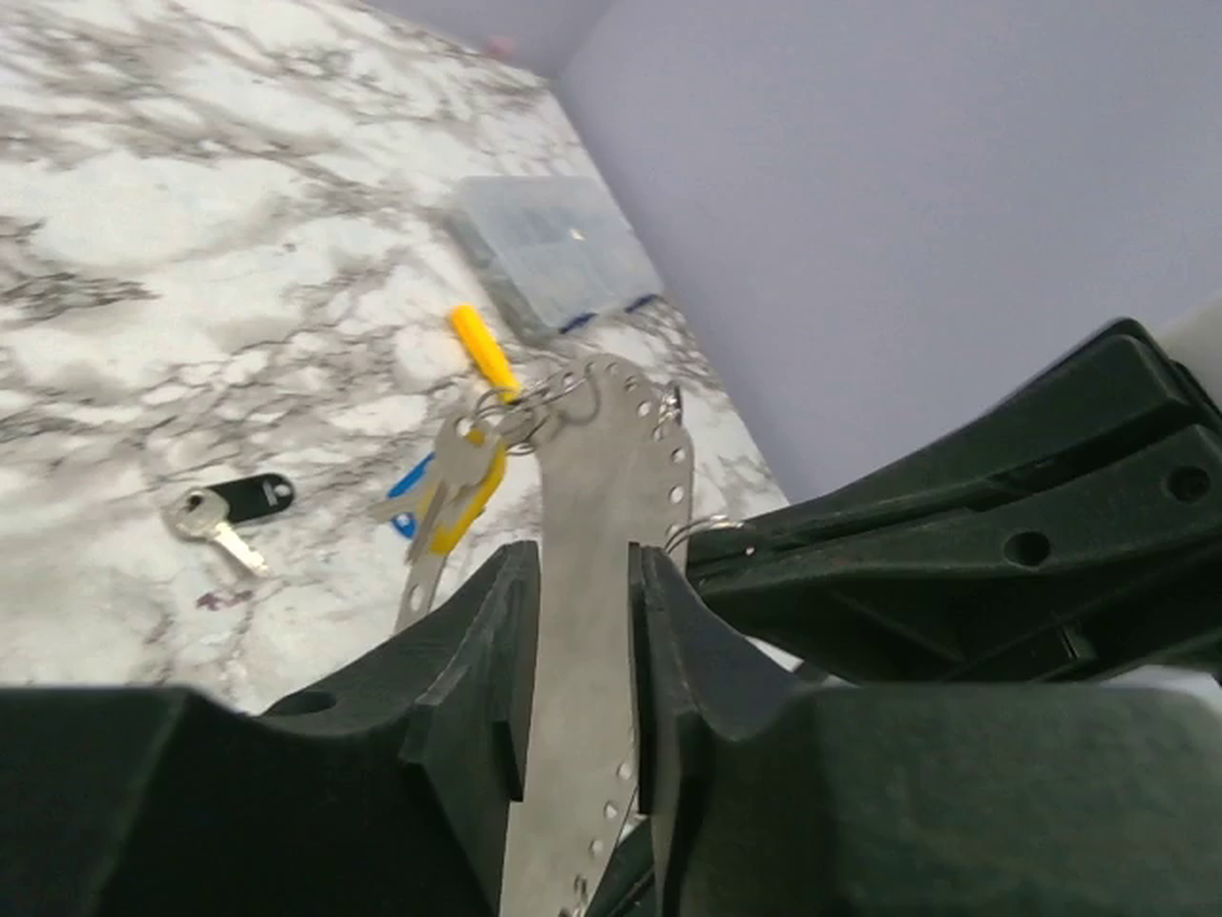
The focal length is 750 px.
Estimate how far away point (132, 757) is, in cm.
3.3
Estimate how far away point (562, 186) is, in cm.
69.4
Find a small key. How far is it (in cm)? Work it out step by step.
Location: (201, 514)
Opposite edges: (182, 497), (260, 576)
Apparent size = √((260 - 182)² + (576 - 497)²) = 111 px
True size ≈ 5.1 cm
Distance from the camera = focal length · true size / apparent size = 750 · 5.1 / 111 = 34.5 cm
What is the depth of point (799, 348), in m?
0.803
